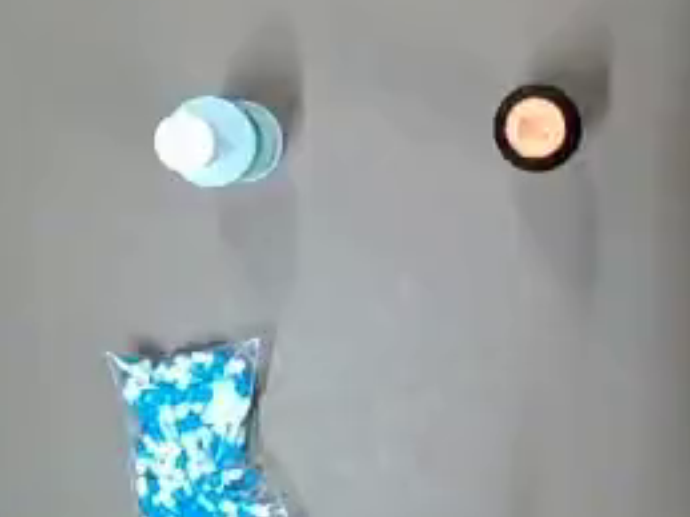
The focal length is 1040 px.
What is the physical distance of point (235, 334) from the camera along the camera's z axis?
635 mm

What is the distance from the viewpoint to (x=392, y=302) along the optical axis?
614mm

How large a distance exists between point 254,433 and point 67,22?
26.2cm

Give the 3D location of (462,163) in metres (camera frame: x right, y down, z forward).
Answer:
(0.068, -0.054, 0.597)

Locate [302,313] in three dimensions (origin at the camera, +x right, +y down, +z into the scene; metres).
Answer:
(-0.023, 0.032, 0.626)

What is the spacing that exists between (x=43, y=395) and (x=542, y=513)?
0.307 m

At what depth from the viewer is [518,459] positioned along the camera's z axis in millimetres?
607

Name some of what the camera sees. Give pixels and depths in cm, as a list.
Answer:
- speckled packet [201,451]: 63.6 cm
- brown bottle [536,126]: 48.9 cm
- white bottle [217,139]: 53.4 cm

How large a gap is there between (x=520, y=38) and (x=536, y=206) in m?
0.096

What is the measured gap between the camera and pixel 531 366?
1.967 ft

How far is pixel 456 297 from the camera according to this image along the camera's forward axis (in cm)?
60.5

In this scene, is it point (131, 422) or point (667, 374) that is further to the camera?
point (131, 422)

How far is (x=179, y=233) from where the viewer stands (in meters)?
0.636

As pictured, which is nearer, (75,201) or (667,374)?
(667,374)

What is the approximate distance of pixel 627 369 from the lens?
1.928 ft

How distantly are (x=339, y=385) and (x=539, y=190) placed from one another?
16.5 cm

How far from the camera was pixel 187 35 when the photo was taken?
623 millimetres
